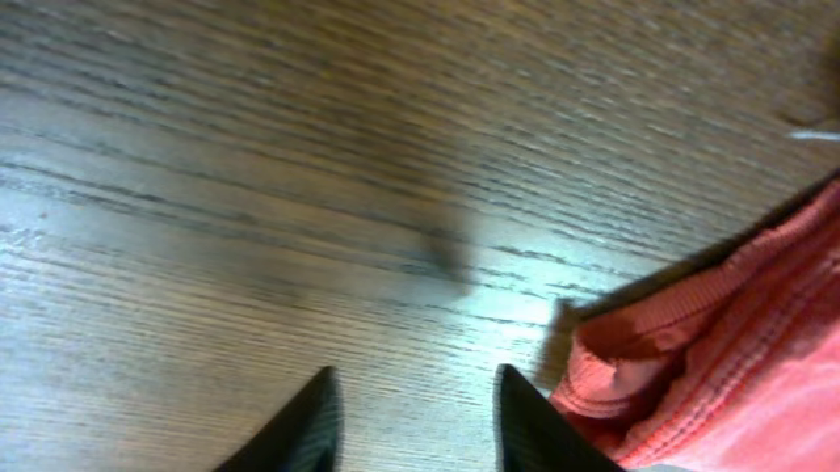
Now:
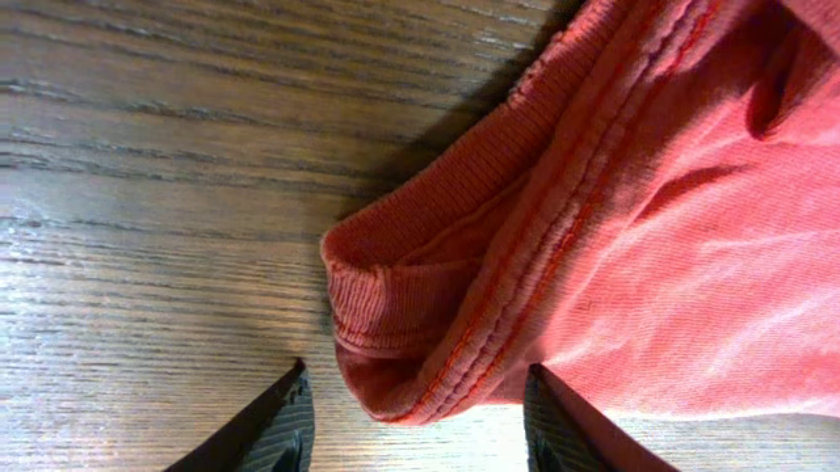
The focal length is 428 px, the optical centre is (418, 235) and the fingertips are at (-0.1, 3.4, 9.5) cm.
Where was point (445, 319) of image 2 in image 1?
[649, 397]
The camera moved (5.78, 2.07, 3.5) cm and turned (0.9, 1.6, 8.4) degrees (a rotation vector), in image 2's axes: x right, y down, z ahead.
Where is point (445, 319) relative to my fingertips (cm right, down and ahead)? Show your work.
In image 1: (649, 397)
Lens distortion: small
Corrected for the turn = (649, 397) rotated by (-0.9, -1.6, -8.4) degrees = (656, 368)
Disparity in x = 656 - 445 = 211 px
Pixels from centre = 656 - 418 = 238 px
Depth = (focal length · move right - pixels from centre · move ahead) / disparity = (428 · 5.78 - 238 · 3.5) / 211 = (2473.84 - 833) / 211 = 1640.84 / 211 = 7.8 cm
Right of the camera = (x - centre x) · depth / focal length = (445 - 418) · 7.8 / 428 = 0.5 cm
Down from the camera = (y - centre y) · depth / focal length = (319 - 235) · 7.8 / 428 = 1.5 cm
From the fingertips = (right, down, depth) - fingertips = (0.5, 1.5, 7.8) - (-0.1, 3.4, 9.5) = (0.6, -1.9, -1.7) cm
Between the fingers? no
